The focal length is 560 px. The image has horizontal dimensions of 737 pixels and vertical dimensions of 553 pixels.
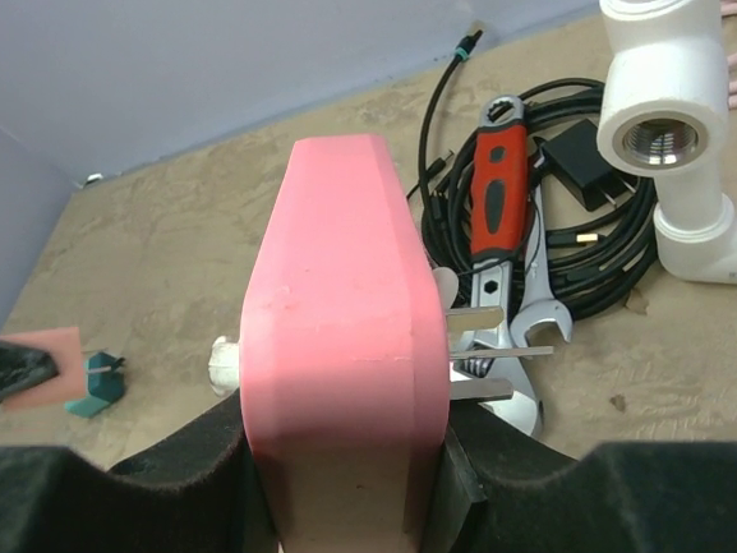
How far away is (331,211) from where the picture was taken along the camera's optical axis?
11.3 cm

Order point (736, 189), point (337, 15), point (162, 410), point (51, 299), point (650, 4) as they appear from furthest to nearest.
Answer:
1. point (51, 299)
2. point (337, 15)
3. point (162, 410)
4. point (736, 189)
5. point (650, 4)

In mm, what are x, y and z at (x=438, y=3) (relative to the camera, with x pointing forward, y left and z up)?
(494, -63, 245)

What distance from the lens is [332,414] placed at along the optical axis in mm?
80

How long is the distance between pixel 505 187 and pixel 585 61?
14.1 cm

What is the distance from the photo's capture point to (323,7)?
514mm

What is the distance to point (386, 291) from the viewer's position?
3.37 inches

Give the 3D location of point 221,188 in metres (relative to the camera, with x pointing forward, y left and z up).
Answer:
(0.574, 0.153, 0.092)

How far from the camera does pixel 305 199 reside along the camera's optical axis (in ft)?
0.391

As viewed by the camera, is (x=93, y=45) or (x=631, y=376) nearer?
(x=631, y=376)

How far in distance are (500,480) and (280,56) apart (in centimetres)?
57.6

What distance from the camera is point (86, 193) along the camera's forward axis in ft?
2.427

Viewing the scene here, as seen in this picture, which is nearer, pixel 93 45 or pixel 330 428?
pixel 330 428

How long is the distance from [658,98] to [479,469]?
14.4 cm

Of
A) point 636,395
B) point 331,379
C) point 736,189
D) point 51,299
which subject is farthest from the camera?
point 51,299

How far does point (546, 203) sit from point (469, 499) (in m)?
0.324

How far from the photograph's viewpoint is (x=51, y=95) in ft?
2.163

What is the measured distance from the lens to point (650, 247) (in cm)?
30.4

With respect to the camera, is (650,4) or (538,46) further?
(538,46)

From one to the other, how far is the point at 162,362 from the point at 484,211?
0.302 m

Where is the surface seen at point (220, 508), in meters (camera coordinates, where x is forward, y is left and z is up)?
(0.068, 0.018, -0.029)

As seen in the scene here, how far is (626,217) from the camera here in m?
0.317

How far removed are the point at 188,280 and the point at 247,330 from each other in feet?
1.520
